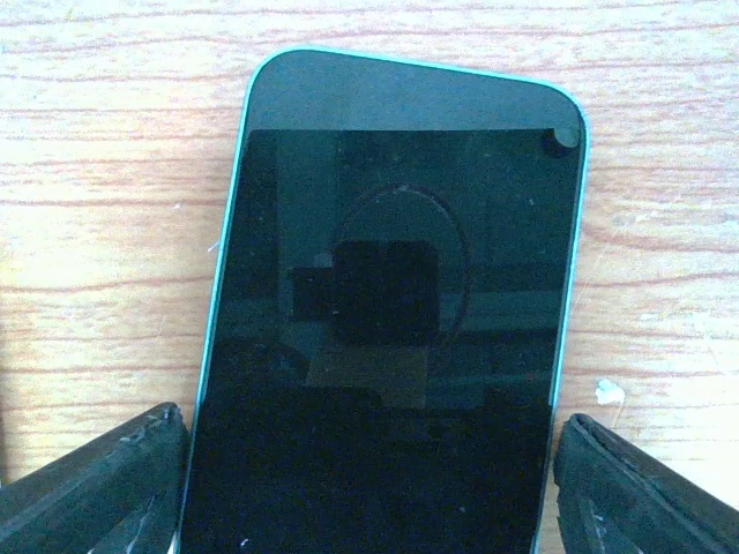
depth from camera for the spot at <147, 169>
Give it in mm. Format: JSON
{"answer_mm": 99}

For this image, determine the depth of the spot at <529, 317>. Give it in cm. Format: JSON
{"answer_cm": 9.3}

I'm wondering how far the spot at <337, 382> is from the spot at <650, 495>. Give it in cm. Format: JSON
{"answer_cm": 5.5}

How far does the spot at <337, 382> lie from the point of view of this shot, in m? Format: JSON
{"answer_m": 0.092}

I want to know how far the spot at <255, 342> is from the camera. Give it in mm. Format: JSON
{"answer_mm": 92}

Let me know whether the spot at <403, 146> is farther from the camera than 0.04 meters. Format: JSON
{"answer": true}

